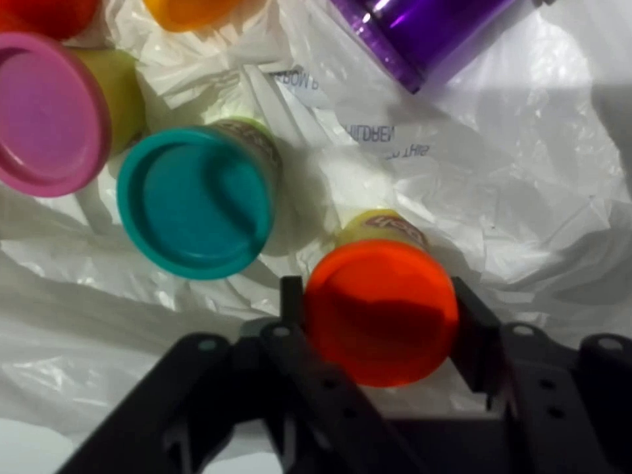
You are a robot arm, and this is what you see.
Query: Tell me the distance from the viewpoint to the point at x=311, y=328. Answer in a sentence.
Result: That's 0.151 m.
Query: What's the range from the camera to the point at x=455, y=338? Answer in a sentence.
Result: It's 0.149 m away.
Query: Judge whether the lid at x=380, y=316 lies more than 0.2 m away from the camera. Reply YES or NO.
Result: NO
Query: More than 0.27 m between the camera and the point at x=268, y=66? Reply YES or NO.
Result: NO
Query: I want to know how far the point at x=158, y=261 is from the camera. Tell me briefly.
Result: Depth: 0.161 m.
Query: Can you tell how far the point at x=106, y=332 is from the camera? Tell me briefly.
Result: Roughly 0.146 m.
